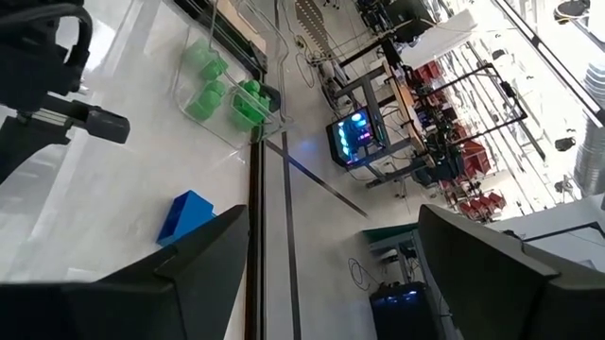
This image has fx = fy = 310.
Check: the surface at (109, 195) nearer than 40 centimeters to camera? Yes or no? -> Yes.
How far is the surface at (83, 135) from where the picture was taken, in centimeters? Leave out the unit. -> 31.6
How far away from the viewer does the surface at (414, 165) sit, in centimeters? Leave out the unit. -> 349.3
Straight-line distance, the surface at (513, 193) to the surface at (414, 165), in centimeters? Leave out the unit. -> 161.4
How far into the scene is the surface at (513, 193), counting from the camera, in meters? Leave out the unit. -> 3.987
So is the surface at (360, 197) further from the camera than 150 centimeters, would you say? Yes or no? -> Yes.
